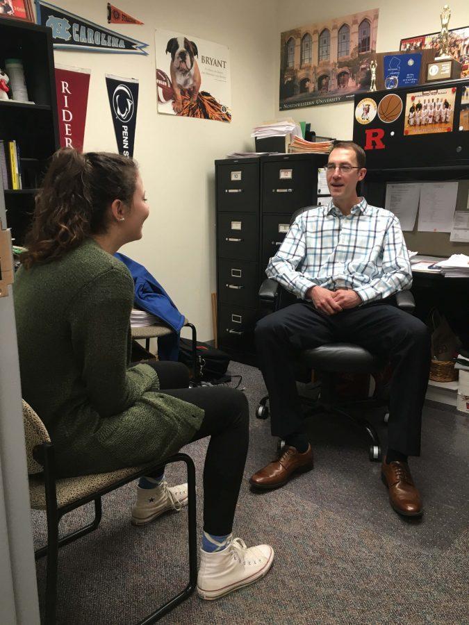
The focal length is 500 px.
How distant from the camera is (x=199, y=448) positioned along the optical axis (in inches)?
86.6

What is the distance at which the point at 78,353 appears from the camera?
1.04 meters

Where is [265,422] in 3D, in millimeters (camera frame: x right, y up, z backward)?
(153, -538, -2426)

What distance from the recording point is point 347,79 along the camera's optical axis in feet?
10.6

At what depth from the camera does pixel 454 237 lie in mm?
2799

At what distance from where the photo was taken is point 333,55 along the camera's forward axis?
3.28 m

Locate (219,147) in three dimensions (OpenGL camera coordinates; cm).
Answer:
(-10, 113, -339)

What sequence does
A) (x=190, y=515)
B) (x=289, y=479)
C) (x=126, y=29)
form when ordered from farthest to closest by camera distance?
(x=126, y=29) > (x=289, y=479) > (x=190, y=515)

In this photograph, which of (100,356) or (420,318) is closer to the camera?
(100,356)

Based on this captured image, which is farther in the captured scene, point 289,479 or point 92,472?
point 289,479

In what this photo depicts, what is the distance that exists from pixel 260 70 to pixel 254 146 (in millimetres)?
531

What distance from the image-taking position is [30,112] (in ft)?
7.36

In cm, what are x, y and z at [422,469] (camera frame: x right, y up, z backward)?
(76, -64, -200)

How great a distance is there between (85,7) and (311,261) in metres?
1.75

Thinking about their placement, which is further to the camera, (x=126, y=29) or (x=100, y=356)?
(x=126, y=29)

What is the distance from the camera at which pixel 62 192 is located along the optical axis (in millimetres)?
1107

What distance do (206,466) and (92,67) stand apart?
89.7 inches

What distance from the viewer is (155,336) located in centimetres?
230

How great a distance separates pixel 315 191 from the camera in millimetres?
2861

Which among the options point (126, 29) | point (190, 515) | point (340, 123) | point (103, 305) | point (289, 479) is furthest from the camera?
point (340, 123)

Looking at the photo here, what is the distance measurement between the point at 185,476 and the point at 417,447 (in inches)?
35.0

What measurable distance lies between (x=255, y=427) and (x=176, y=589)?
1.05 m

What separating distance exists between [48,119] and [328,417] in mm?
1948
